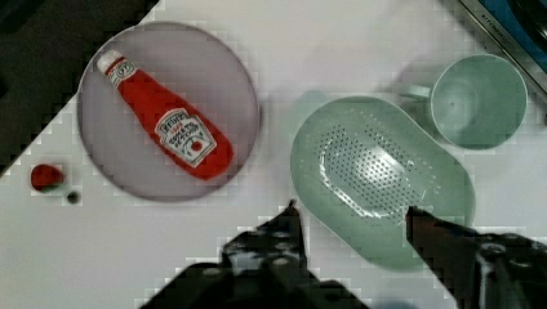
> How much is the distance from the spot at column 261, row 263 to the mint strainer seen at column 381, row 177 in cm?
Around 46.5cm.
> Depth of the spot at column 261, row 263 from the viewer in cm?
Around 11.1cm.
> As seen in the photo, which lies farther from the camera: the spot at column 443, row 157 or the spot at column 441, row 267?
The spot at column 443, row 157.
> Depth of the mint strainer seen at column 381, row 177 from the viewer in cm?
Around 55.2cm.
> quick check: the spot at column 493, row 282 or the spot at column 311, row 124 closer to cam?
The spot at column 493, row 282.
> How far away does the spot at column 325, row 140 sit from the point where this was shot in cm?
Around 54.8cm.
